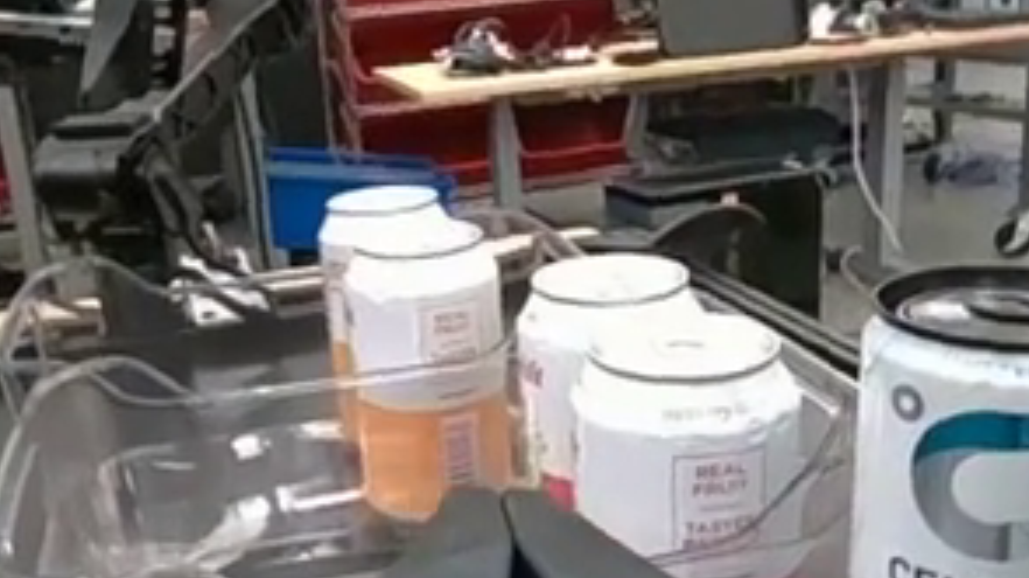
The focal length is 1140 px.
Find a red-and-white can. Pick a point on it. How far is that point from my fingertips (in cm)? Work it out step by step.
Where the fingertips would meet: pixel (493, 534), depth ≈ 10.9 cm
Red-and-white can: pixel (687, 394), depth ≈ 30.3 cm
Ahead = object depth − fingertip depth = 30.3 − 10.9 = 19.4 cm
Right of the fingertips ≈ 7.1 cm
Down from the fingertips ≈ -0.4 cm
Distance = √(ahead² + right² + down²) = √(19.4² + 7.1² + (-0.4)²) = 20.7 cm
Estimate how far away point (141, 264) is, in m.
0.731
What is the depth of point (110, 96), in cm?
55.7
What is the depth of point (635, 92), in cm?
279.6
